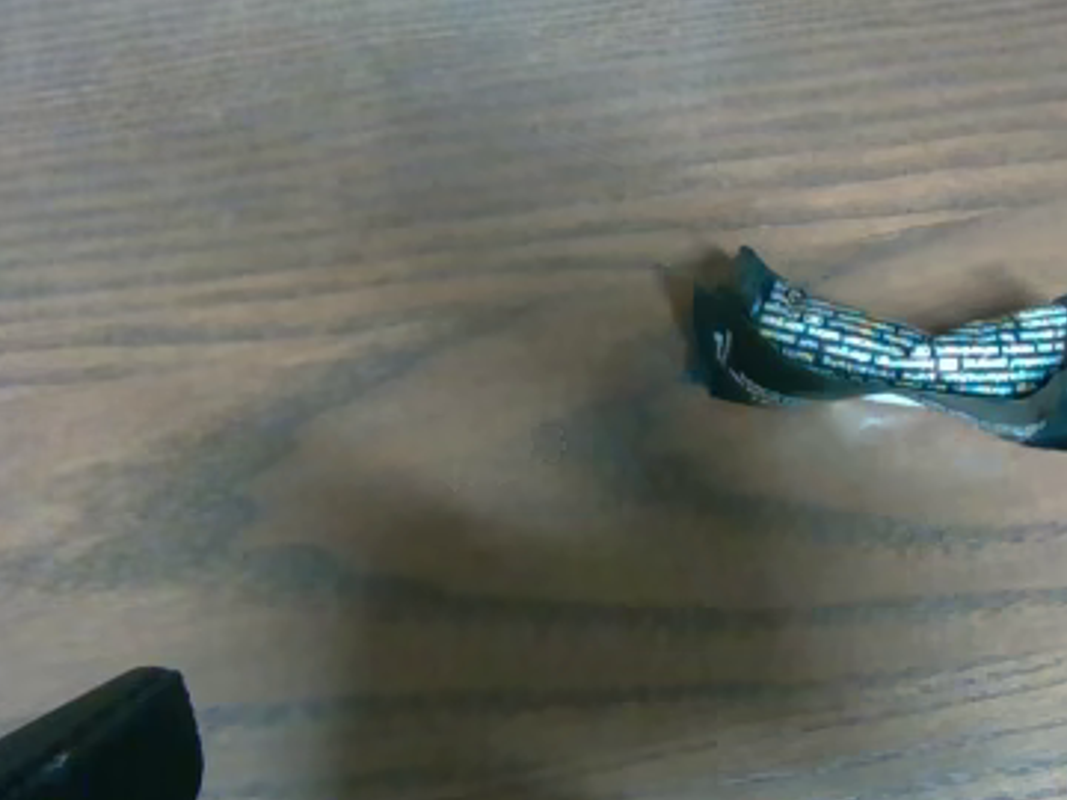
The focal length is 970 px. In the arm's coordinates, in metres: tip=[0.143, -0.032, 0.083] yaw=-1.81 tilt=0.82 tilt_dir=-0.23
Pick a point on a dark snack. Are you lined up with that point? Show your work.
Dark snack: pixel (789, 348)
Spot straight below the gripper: (626, 734)
Error right in the image ≈ 0.030 m
Error up in the image ≈ 0.068 m
Image right, in the arm's axes = (cos(yaw), sin(yaw)) = (cos(-1.81), sin(-1.81)) = (-0.237, -0.972)
Image up, in the arm's axes = (-sin(yaw), cos(yaw)) = (0.972, -0.237)
Move = error right × image right + error up × image up = 0.030 × (-0.237, -0.972) + 0.068 × (0.972, -0.237) = (0.059, -0.045) m
Target = tip + move = (0.143, -0.032) + (0.059, -0.045) = (0.202, -0.077) m
Length of the move = √(0.059² + (-0.045)²) = 0.074 m
Lined up (within 0.02 m)? 0.074 ≥ 0.02, so no
